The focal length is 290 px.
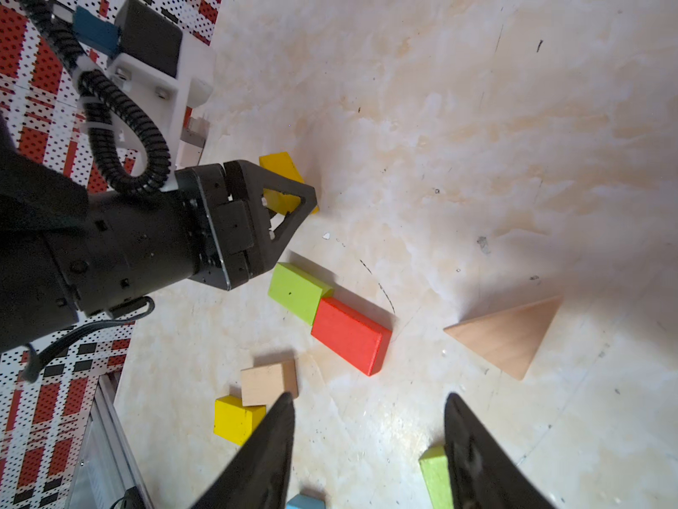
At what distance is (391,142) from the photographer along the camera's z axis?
0.213 m

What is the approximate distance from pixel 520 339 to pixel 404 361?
3.25 inches

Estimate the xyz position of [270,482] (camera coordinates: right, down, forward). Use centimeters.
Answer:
(-1.8, 5.7, 7.9)

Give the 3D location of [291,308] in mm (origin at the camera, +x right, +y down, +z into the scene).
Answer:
(-38, 42, 241)

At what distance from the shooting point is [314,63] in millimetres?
275

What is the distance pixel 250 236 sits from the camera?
0.181 meters

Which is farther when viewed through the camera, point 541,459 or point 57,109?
point 57,109

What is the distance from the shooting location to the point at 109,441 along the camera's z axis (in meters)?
0.483

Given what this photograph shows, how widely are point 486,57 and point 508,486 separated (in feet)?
0.684

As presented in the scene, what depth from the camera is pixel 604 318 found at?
128mm

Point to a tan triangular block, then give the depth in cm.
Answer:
[507, 335], 12.8 cm

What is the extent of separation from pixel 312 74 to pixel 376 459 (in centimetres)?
30.7

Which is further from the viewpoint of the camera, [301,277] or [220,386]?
[220,386]

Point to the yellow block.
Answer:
(278, 165)

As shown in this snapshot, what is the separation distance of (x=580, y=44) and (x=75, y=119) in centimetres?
55.5

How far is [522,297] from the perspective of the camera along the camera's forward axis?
0.151 meters

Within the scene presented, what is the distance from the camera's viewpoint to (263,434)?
0.080 meters

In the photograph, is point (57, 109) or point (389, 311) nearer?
point (389, 311)

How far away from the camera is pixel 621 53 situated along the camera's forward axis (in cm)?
13.1
